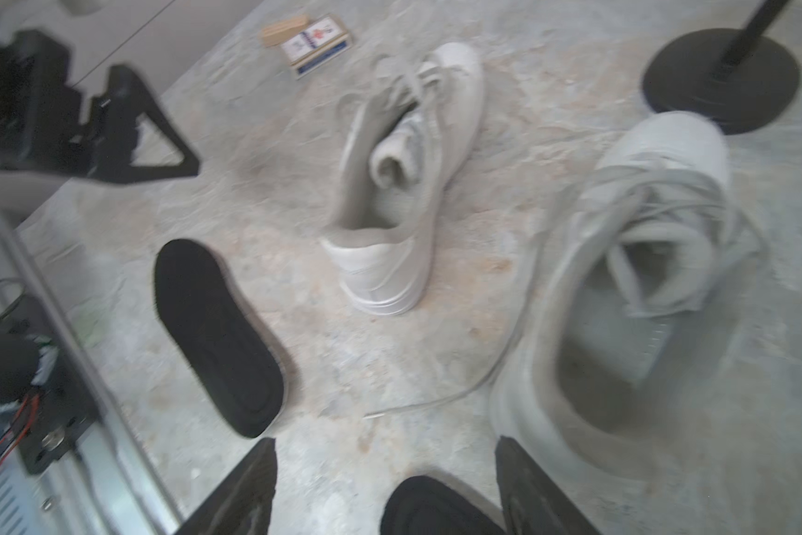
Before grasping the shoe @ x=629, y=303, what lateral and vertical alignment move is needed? Right 125 millimeters, up 3 millimeters
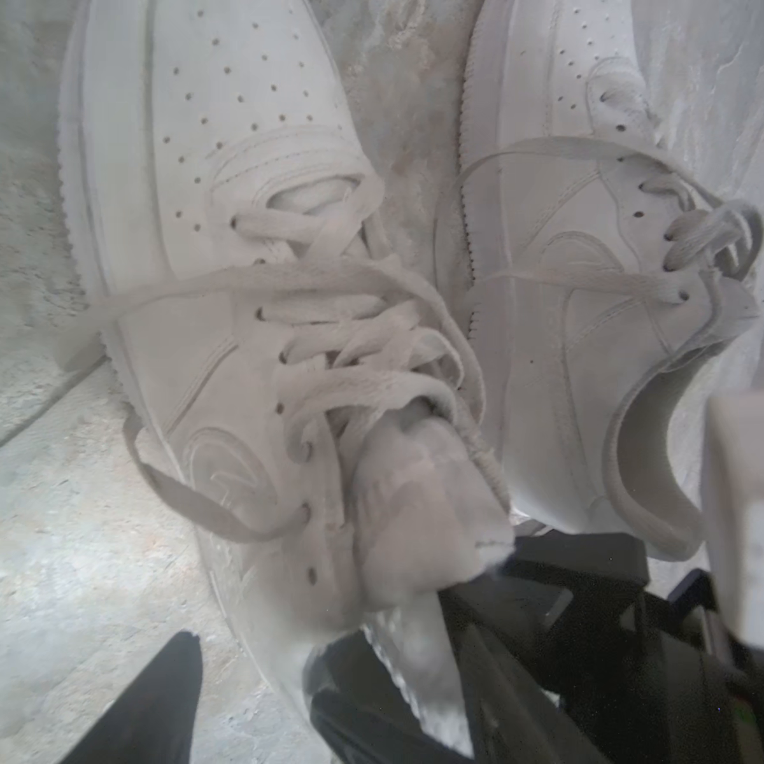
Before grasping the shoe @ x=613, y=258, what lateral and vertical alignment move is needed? Right 114 millimeters, up 58 millimeters
